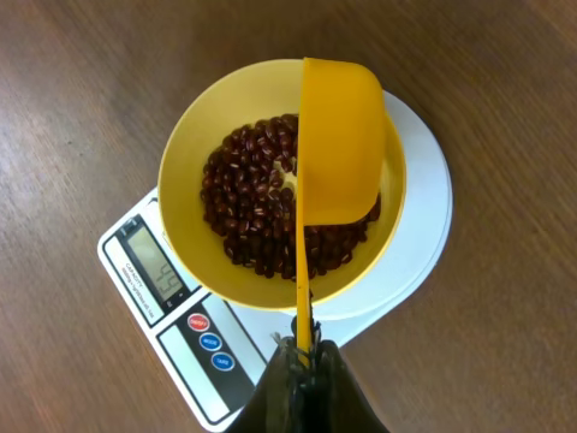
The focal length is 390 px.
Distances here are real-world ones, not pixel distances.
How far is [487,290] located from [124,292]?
236 millimetres

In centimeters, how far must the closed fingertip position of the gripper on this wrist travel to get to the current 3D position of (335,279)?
10.4

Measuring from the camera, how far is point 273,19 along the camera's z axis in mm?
288

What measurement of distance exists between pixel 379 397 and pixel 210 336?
11.2cm

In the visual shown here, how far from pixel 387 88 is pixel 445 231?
108mm

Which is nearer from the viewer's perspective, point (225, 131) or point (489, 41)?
point (225, 131)

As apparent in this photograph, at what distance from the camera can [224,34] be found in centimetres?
29.5

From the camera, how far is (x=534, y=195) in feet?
0.770

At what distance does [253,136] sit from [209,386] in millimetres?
156

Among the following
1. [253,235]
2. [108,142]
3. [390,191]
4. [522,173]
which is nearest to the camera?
[390,191]

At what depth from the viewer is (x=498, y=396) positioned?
22.6 cm

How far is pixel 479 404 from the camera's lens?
8.94 inches

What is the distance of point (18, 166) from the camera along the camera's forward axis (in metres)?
0.319

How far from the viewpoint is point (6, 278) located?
0.309m

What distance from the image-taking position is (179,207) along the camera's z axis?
20.6 cm

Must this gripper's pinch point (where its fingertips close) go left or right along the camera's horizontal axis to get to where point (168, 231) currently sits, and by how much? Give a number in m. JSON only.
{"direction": "left", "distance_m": 0.064}

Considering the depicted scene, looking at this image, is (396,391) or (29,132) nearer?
(396,391)

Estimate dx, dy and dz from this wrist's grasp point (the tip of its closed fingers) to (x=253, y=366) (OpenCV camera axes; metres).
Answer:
(-0.027, 0.056, 0.144)

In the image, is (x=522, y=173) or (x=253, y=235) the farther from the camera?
(x=522, y=173)

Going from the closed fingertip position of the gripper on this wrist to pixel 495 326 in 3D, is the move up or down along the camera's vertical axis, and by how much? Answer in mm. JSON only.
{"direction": "down", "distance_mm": 33}

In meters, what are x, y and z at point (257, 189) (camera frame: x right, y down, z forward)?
(-0.017, -0.015, 0.221)

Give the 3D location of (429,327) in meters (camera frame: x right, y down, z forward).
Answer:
(0.089, 0.070, 0.239)

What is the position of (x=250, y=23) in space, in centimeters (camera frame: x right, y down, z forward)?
(-2.8, -14.4, 29.2)

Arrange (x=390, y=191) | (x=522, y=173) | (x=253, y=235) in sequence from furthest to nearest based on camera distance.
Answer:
(x=522, y=173) > (x=253, y=235) > (x=390, y=191)

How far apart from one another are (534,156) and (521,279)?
3.09 inches

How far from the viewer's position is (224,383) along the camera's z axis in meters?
0.244

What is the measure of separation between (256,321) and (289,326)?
0.80 inches
